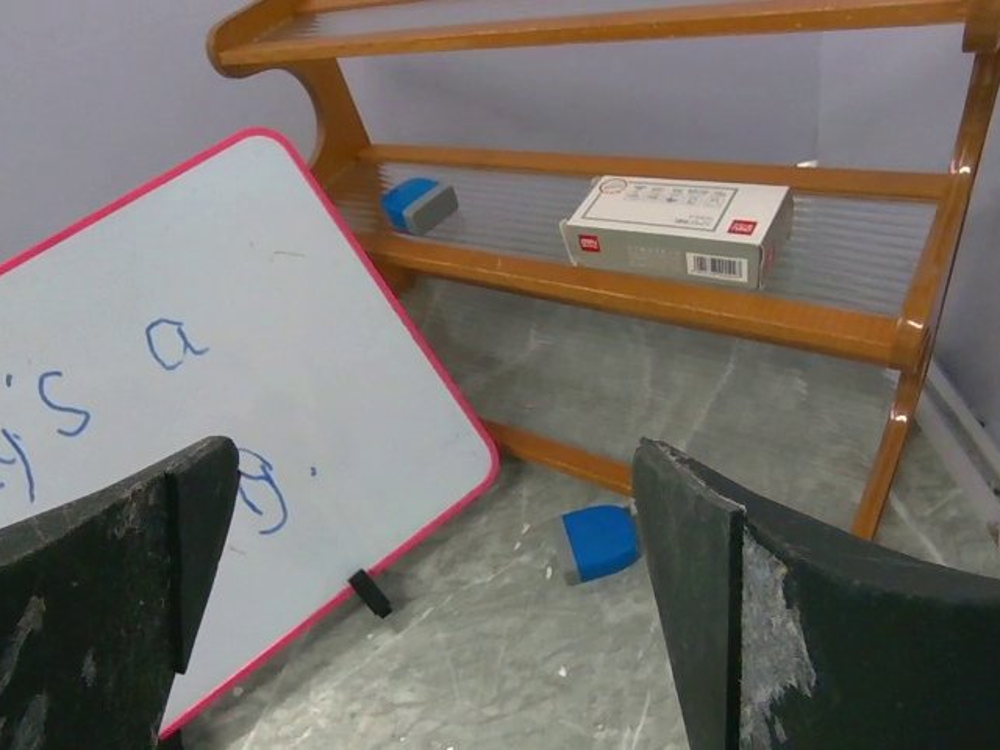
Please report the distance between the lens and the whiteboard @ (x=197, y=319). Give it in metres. 0.443
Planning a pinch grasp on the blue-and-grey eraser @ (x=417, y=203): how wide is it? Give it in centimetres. 4.8
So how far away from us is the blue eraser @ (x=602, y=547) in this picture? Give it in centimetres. 43.6
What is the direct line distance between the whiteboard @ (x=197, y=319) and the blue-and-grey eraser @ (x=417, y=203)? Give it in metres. 0.176
